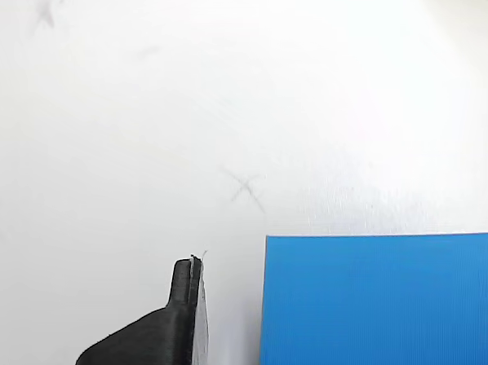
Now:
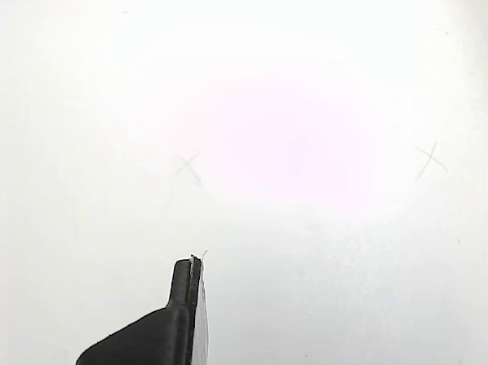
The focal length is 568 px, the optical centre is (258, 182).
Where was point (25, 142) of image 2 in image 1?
out of view
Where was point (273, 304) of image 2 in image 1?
out of view
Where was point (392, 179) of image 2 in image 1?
out of view
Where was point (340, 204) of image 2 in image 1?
out of view
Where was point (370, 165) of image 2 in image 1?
out of view
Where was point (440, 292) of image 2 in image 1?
out of view
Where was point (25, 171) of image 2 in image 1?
out of view
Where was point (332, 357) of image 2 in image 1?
out of view
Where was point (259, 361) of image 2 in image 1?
out of view
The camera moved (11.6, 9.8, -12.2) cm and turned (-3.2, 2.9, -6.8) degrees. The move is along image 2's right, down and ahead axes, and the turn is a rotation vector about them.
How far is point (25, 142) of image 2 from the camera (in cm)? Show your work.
Match in image 1: out of view, so can't triangulate
Estimated depth ~ 24.2 cm
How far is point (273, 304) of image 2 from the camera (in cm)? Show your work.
Match in image 1: out of view, so can't triangulate
Estimated depth ~ 21.5 cm
